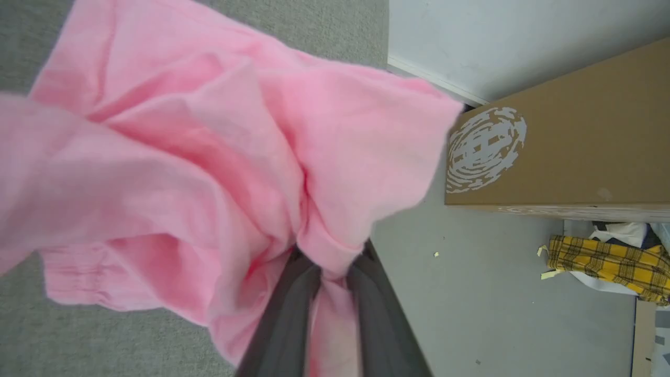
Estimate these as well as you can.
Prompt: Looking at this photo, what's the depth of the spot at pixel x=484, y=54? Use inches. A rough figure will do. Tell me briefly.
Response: The camera is 21 in from the spot at pixel x=484, y=54.

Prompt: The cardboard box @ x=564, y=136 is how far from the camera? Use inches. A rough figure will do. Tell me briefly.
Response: Looks like 17 in.

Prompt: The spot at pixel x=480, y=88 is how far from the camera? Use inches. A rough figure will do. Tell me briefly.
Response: I'd estimate 26 in.

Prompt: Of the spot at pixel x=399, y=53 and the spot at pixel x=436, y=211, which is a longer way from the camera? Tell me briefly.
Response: Farther: the spot at pixel x=436, y=211

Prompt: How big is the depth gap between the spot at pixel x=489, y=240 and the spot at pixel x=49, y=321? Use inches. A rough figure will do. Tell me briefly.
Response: About 25 in.

